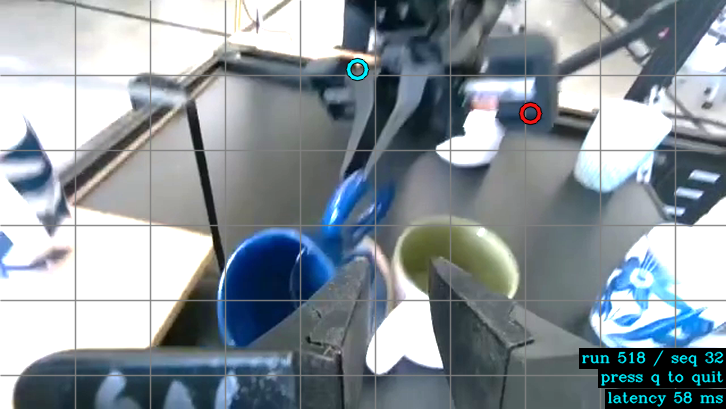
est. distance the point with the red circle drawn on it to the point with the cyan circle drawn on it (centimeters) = 12
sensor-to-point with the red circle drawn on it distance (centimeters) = 22
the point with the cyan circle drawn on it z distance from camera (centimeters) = 26
